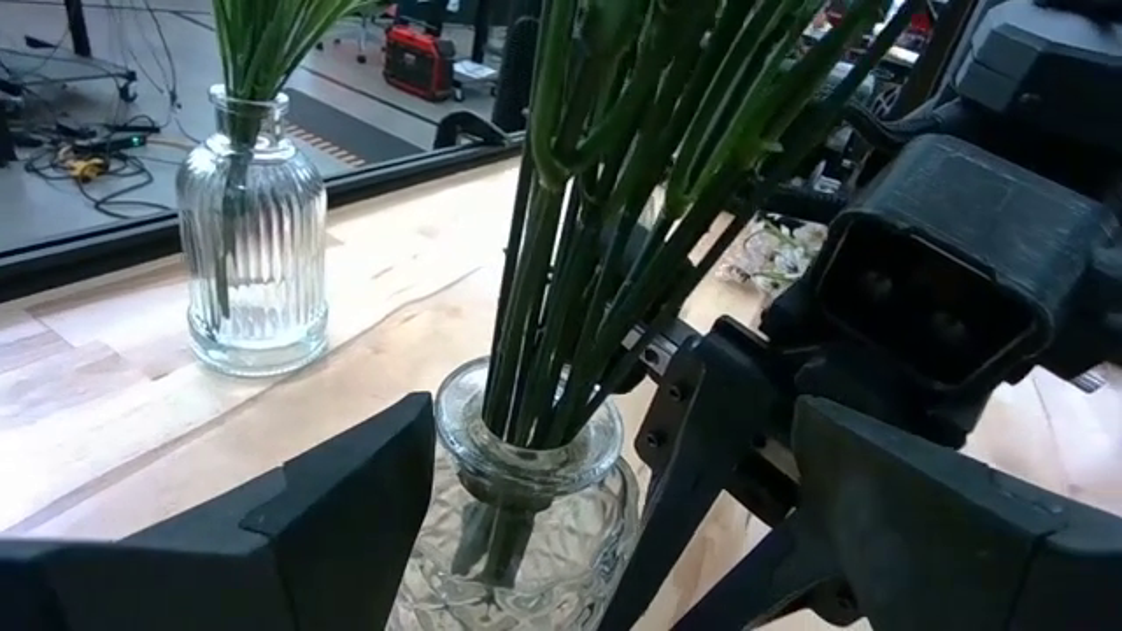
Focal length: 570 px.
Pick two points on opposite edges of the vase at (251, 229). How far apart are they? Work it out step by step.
Actual size: about 11.6 cm
Edges: (250, 102), (254, 375)
Apparent size = sqrt((254 - 250)^2 + (375 - 102)^2) = 273 px
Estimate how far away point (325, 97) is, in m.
2.788
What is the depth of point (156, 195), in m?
1.856
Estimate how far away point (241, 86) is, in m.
0.231
